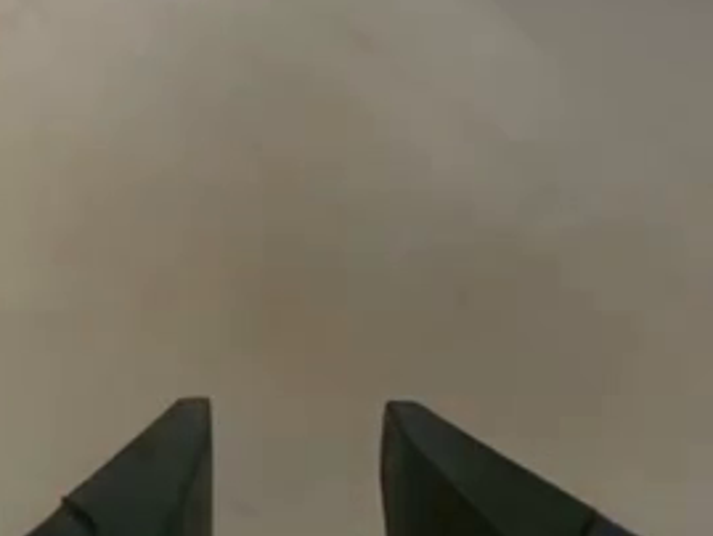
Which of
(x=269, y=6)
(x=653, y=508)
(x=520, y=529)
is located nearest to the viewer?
(x=520, y=529)

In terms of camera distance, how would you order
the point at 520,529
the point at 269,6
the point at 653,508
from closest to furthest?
the point at 520,529 → the point at 269,6 → the point at 653,508

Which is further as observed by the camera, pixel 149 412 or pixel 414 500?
pixel 149 412

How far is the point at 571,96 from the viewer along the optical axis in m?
0.12

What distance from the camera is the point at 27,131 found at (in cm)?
10.8

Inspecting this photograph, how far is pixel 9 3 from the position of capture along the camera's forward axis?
105 millimetres

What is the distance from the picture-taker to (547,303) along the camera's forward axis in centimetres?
12.1

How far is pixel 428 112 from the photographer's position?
0.376 ft

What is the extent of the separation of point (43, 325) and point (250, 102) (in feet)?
0.14

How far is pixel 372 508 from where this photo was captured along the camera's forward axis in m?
0.12

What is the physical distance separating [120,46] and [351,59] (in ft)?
0.10

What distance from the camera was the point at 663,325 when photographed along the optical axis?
0.12 metres

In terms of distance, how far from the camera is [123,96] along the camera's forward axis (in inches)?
4.30

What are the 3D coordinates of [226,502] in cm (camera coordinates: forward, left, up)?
(12.2, 1.9, -3.4)

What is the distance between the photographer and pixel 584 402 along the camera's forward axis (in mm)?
125

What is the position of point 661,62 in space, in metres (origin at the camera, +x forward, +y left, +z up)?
(0.117, -0.038, 0.026)

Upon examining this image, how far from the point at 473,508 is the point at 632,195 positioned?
0.06 m

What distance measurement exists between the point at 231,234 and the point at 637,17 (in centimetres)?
5.8

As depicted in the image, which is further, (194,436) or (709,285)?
(709,285)

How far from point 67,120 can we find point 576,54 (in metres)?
0.07

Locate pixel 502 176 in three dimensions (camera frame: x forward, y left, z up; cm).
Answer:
(11.7, -1.8, 1.2)
